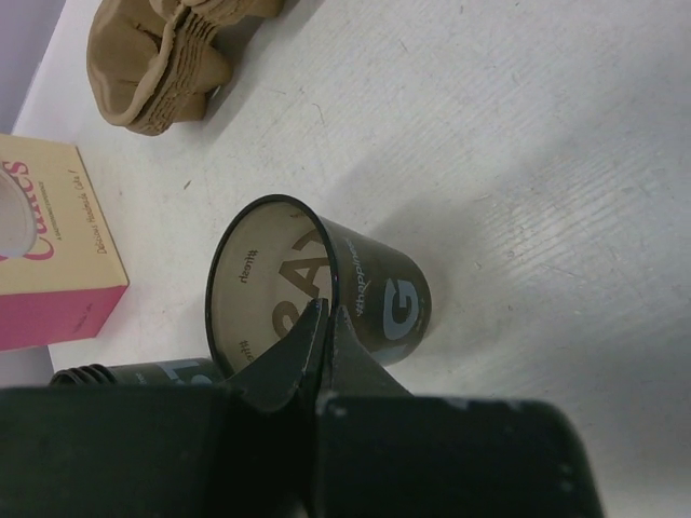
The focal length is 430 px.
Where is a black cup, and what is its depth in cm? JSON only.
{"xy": [282, 258], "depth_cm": 21.8}
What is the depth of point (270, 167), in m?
0.311
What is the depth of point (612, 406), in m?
0.185
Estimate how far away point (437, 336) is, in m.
0.234
